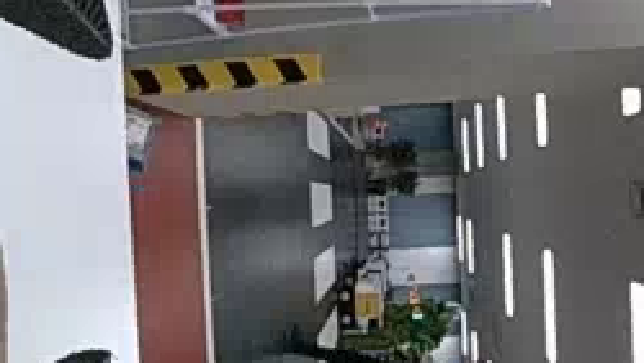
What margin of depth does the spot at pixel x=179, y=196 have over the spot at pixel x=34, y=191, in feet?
7.9
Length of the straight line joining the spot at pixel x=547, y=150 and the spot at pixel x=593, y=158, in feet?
4.8
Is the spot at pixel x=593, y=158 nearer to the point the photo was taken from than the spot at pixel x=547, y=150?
Yep
